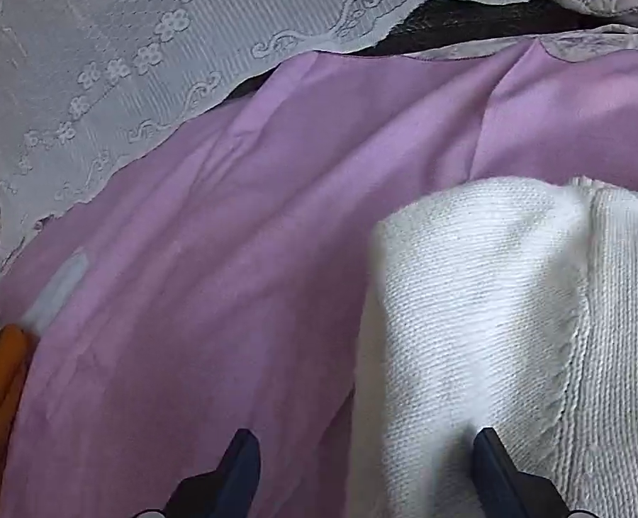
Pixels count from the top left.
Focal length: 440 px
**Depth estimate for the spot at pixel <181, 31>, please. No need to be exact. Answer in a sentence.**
In camera coordinates, the spot at pixel <181, 31> has a depth of 0.48 meters.

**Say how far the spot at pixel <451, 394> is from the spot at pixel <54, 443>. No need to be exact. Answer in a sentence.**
The direct distance between the spot at pixel <451, 394> and the spot at pixel <54, 443> works out to 0.28 meters.

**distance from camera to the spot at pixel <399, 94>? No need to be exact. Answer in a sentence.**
The distance from the camera to the spot at pixel <399, 94> comes out to 0.34 meters.

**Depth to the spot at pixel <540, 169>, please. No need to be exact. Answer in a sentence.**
The picture puts the spot at pixel <540, 169> at a depth of 0.23 meters.

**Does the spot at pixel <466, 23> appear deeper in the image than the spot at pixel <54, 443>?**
Yep

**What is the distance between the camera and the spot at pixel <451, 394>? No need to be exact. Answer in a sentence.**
The spot at pixel <451, 394> appears at a camera distance of 0.11 meters.

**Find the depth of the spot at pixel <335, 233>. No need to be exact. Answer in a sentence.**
The depth of the spot at pixel <335, 233> is 0.27 meters.

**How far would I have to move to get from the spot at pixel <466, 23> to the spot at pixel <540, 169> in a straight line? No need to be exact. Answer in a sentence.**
Measured in 3D, the distance from the spot at pixel <466, 23> to the spot at pixel <540, 169> is 0.26 meters.

